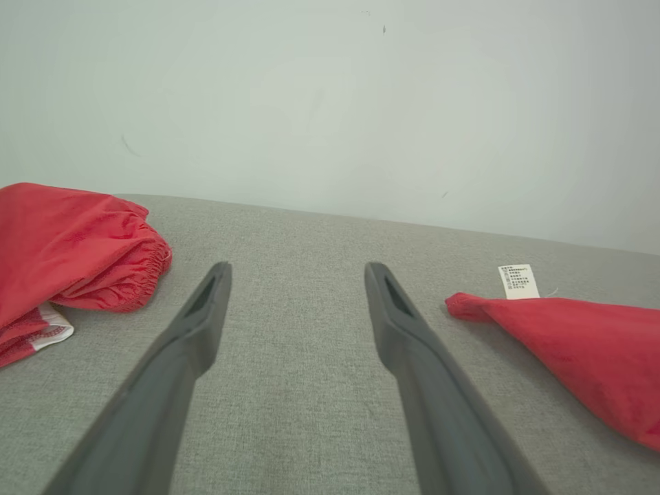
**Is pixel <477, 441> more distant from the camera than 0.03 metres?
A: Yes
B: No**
A

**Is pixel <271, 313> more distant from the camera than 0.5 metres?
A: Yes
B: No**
B

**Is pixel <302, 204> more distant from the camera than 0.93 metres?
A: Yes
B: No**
B

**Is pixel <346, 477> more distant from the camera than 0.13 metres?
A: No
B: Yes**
B

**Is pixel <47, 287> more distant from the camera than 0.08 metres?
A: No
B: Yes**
B

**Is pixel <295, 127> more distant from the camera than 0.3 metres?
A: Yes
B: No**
A

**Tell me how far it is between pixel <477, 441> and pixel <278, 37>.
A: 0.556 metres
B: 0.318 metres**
A

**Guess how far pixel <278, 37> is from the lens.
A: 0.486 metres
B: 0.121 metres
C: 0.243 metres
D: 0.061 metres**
A

